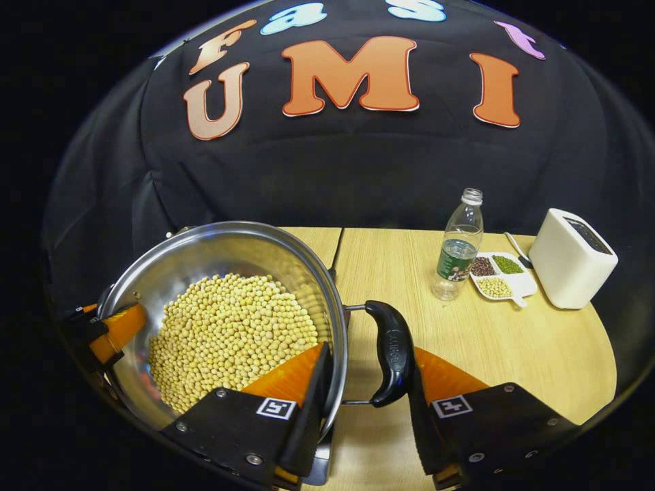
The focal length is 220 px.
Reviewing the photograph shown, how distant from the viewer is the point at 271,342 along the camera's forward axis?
0.18 metres

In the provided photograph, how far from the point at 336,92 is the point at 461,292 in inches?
23.93

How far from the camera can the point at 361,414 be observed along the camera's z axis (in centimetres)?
19.5

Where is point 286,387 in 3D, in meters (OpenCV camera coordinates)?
(-0.022, 0.074, 0.081)

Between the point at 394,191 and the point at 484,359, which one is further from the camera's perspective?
the point at 394,191

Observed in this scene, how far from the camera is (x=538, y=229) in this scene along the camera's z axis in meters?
0.53

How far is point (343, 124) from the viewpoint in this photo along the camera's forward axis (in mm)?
500

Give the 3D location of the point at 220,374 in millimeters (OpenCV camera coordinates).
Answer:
(-105, 131, 151)

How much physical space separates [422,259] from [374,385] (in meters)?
0.33

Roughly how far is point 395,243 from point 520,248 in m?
0.37

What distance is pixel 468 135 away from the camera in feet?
1.41

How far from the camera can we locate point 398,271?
17.01 inches

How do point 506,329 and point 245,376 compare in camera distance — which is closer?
point 245,376

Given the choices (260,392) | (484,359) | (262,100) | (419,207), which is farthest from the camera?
(419,207)

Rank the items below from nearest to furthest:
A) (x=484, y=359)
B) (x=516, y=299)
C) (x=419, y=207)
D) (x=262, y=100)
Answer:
1. (x=484, y=359)
2. (x=516, y=299)
3. (x=262, y=100)
4. (x=419, y=207)

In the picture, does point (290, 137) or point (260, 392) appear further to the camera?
point (290, 137)

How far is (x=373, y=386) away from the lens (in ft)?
0.76

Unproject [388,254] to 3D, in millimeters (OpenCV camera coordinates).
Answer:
(141, 22, 490)

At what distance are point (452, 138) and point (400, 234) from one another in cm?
34.6

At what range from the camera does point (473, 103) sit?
36.0 centimetres

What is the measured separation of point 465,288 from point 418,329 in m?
0.15

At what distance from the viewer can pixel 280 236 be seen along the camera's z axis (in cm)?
19.1

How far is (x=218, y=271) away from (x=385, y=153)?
1.703ft
